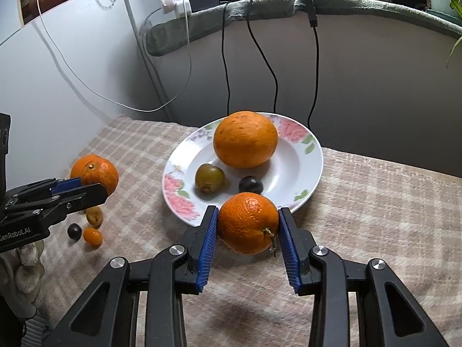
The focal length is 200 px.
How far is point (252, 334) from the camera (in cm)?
11.3
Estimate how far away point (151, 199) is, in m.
0.24
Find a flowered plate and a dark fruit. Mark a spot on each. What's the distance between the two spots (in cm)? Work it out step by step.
Flowered plate: at (290, 177), depth ≈ 20.5 cm
Dark fruit: at (248, 184), depth ≈ 19.6 cm
Difference in the image plane ≈ 4.4 cm
Depth difference = 20.5 - 19.6 = 0.9 cm
Distance = sqrt(difference in the image plane^2 + depth difference^2) = sqrt(4.4^2 + 0.9^2) = 4.5 cm
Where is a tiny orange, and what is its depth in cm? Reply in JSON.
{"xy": [93, 237], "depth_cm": 18.4}
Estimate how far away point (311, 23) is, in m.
0.23
